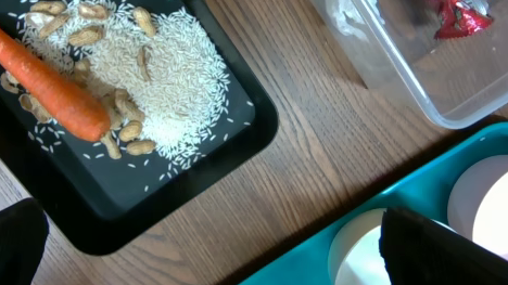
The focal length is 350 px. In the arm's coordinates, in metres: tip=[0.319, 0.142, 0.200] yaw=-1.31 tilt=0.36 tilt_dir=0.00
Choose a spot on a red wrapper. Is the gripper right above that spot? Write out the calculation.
Red wrapper: at (460, 7)
Where the gripper would land: (191, 108)
Error right in the image: about 0.185 m
Error up in the image: about 0.080 m
Image right, in the arm's axes = (cos(yaw), sin(yaw)) = (cos(-1.31), sin(-1.31)) = (0.258, -0.966)
Image up, in the arm's axes = (-sin(yaw), cos(yaw)) = (0.966, 0.258)
Move = error right * image right + error up * image up = 0.185 * (0.258, -0.966) + 0.080 * (0.966, 0.258) = (0.125, -0.158) m
Goal = tip + move = (0.319, 0.142) + (0.125, -0.158) = (0.444, -0.016) m
Distance to move = sqrt(0.125^2 + (-0.158)^2) = 0.201 m
Lined up (within 0.02 m)? 0.201 >= 0.02, so no
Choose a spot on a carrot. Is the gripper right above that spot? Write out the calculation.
Carrot: at (67, 102)
Where the gripper would land: (191, 108)
Error right in the image: about -0.093 m
Error up in the image: about 0.009 m
Image right, in the arm's axes = (cos(yaw), sin(yaw)) = (cos(-1.31), sin(-1.31)) = (0.258, -0.966)
Image up, in the arm's axes = (-sin(yaw), cos(yaw)) = (0.966, 0.258)
Move = error right * image right + error up * image up = -0.093 * (0.258, -0.966) + 0.009 * (0.966, 0.258) = (-0.015, 0.092) m
Goal = tip + move = (0.319, 0.142) + (-0.015, 0.092) = (0.304, 0.234) m
Distance to move = sqrt((-0.015)^2 + 0.092^2) = 0.093 m
Lined up (within 0.02 m)? 0.093 >= 0.02, so no
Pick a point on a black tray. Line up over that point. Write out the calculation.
Black tray: at (99, 222)
Where the gripper would land: (191, 108)
Error right in the image: about -0.079 m
Error up in the image: about -0.100 m
Image right, in the arm's axes = (cos(yaw), sin(yaw)) = (cos(-1.31), sin(-1.31)) = (0.258, -0.966)
Image up, in the arm's axes = (-sin(yaw), cos(yaw)) = (0.966, 0.258)
Move = error right * image right + error up * image up = -0.079 * (0.258, -0.966) + (-0.100) * (0.966, 0.258) = (-0.117, 0.051) m
Goal = tip + move = (0.319, 0.142) + (-0.117, 0.051) = (0.202, 0.193) m
Distance to move = sqrt((-0.117)^2 + 0.051^2) = 0.128 m
Lined up before moving (within 0.02 m)? 0.128 >= 0.02, so no
